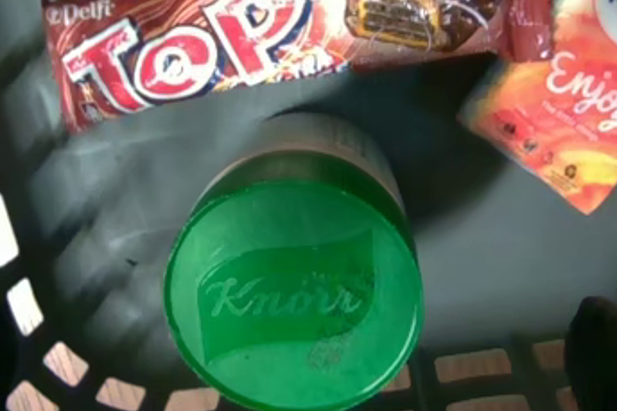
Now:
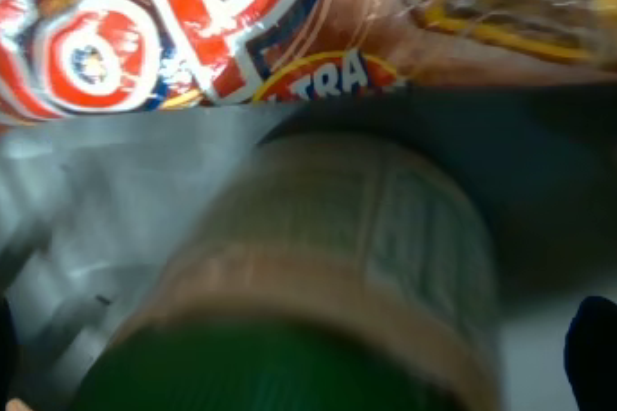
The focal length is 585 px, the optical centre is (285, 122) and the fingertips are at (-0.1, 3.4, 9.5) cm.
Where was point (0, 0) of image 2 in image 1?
[113, 33]
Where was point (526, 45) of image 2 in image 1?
[401, 41]
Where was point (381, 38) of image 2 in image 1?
[335, 42]
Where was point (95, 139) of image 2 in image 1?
[144, 134]
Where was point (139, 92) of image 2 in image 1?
[201, 80]
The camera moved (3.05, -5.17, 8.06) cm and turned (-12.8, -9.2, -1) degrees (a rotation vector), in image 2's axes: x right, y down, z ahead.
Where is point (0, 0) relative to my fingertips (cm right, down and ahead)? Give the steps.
In image 1: (113, 33)
Lens distortion: small
Without the rotation = (113, 33) rotated by (12.8, 9.2, 1) degrees = (207, -105)
Disparity in x = 207 − 0 = 207 px
Pixels from centre = 207 − 285 = -78 px
Depth = (focal length × move right − pixels from centre × move ahead) / disparity = (585 × 3.05 − (-78) × 8.06) / 207 = (1784.25 − (-628.68)) / 207 = 2412.93 / 207 = 11.7 cm
Right of the camera = (x − centre x) × depth / focal length = (0 − 285) × 11.7 / 585 = -5.7 cm
Down from the camera = (y − centre y) × depth / focal length = (0 − 122) × 11.7 / 585 = -2.4 cm
Offset = (right, down, depth) − fingertips = (-5.7, -2.4, 11.7) − (-0.1, 3.4, 9.5) = (-5.6, -5.8, 2.2) cm
Between the fingers? no
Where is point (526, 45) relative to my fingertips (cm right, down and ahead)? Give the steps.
In image 1: (401, 41)
Lens distortion: small
Without the rotation = (401, 41) rotated by (12.8, 9.2, 1) degrees = (516, -104)
Disparity in y = -104 − 45 = -149 px
Pixels from centre = -104 − 122 = -226 px
Depth = (focal length × move down − pixels from centre × move ahead) / disparity = (585 × (-5.17) − (-226) × 8.06) / (-149) = (-3024.45 − (-1821.56)) / (-149) = -1202.89 / (-149) = 8.1 cm
Right of the camera = (x − centre x) × depth / focal length = (526 − 285) × 8.1 / 585 = 3.3 cm
Down from the camera = (y − centre y) × depth / focal length = (45 − 122) × 8.1 / 585 = -1.1 cm
Offset = (right, down, depth) − fingertips = (3.3, -1.1, 8.1) − (-0.1, 3.4, 9.5) = (3.4, -4.5, -1.4) cm
Between the fingers? no
